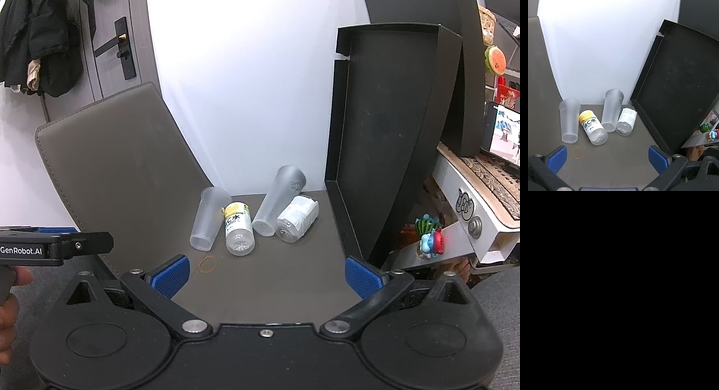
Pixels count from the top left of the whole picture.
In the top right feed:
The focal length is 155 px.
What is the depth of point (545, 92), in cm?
46.6
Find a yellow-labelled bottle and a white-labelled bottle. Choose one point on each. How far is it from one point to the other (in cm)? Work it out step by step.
Yellow-labelled bottle: at (592, 126), depth ≈ 48.8 cm
White-labelled bottle: at (626, 121), depth ≈ 52.6 cm
Offset across the image ≈ 11.2 cm
Depth offset = 52.6 - 48.8 = 3.8 cm
Total distance = √(offset across the image² + depth offset²) = √(11.2² + 3.8²) = 11.8 cm
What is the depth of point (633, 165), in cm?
45.6
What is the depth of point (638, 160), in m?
0.478
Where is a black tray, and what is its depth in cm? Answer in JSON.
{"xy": [686, 90], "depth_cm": 43.5}
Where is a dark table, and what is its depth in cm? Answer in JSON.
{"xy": [620, 158], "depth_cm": 47.2}
